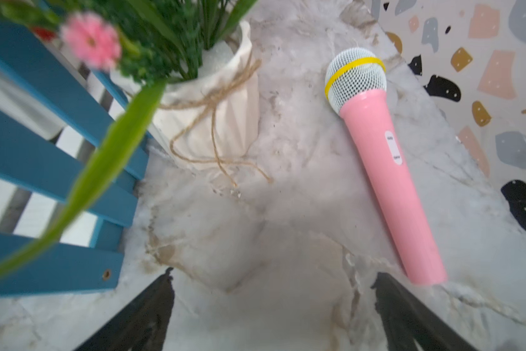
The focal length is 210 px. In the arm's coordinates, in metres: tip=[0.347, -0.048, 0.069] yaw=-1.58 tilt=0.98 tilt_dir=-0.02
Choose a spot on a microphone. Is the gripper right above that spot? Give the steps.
Microphone: at (356, 77)
Going straight down, the gripper lands at: (274, 287)
Error right in the picture ≈ 0.062 m
Error up in the picture ≈ 0.136 m
Picture right, in the arm's axes = (cos(yaw), sin(yaw)) = (cos(-1.58), sin(-1.58)) = (-0.009, -1.000)
Picture up, in the arm's axes = (-sin(yaw), cos(yaw)) = (1.000, -0.009)
Move = error right × picture right + error up × picture up = 0.062 × (-0.009, -1.000) + 0.136 × (1.000, -0.009) = (0.135, -0.063) m
Target = tip + move = (0.347, -0.048) + (0.135, -0.063) = (0.482, -0.111) m
Distance to move = √(0.135² + (-0.063)²) = 0.149 m
Lined up (within 0.02 m)? 0.149 ≥ 0.02, so no
